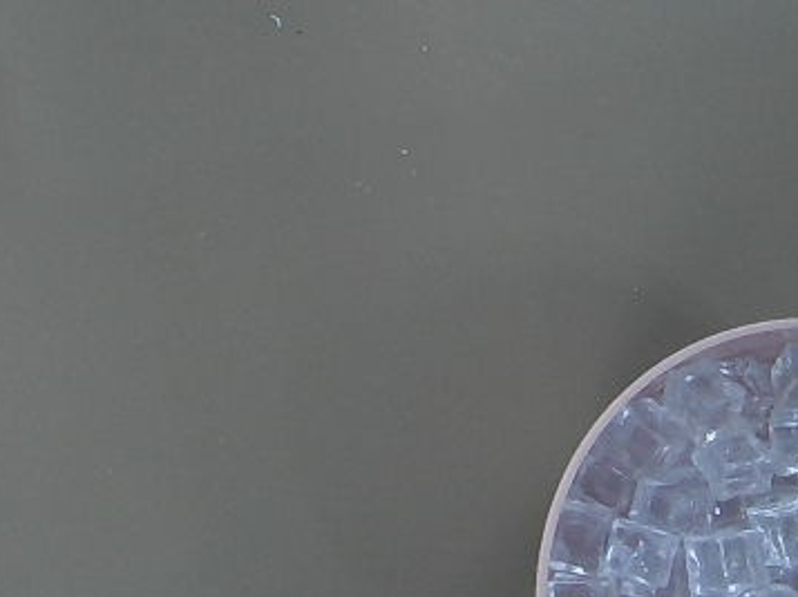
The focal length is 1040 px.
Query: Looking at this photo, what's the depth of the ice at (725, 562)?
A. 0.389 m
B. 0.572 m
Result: A. 0.389 m
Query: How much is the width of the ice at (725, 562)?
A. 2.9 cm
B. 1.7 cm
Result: A. 2.9 cm
